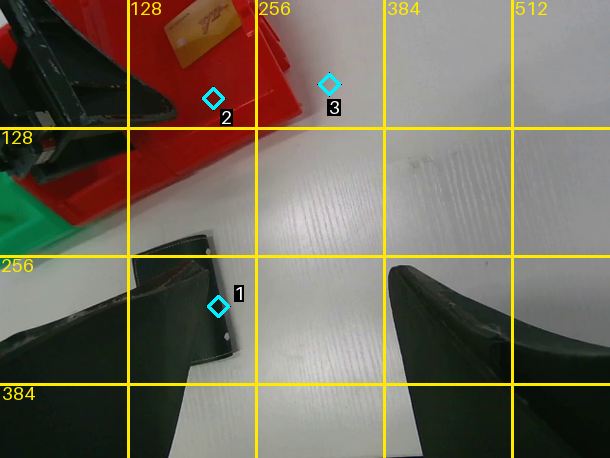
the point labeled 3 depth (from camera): 0.30 m
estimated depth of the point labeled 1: 0.31 m
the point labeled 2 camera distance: 0.33 m
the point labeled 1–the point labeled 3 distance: 0.20 m
